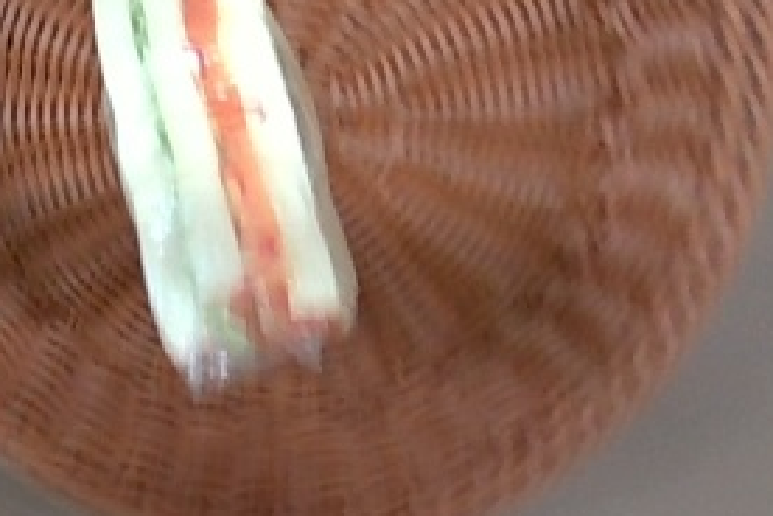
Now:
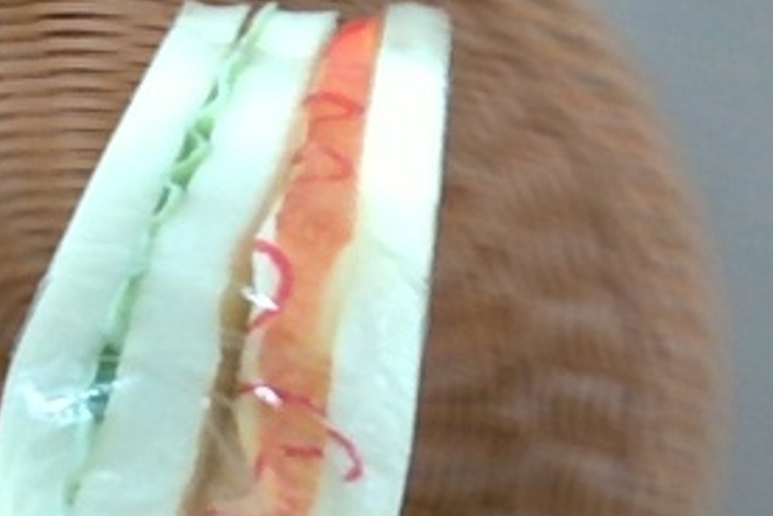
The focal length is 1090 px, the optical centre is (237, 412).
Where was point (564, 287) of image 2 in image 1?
out of view
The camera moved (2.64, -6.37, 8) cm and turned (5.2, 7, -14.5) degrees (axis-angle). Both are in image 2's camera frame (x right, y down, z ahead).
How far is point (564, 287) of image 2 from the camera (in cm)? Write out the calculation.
Match in image 1: out of view, so can't triangulate
Estimated depth ≈ 26.8 cm
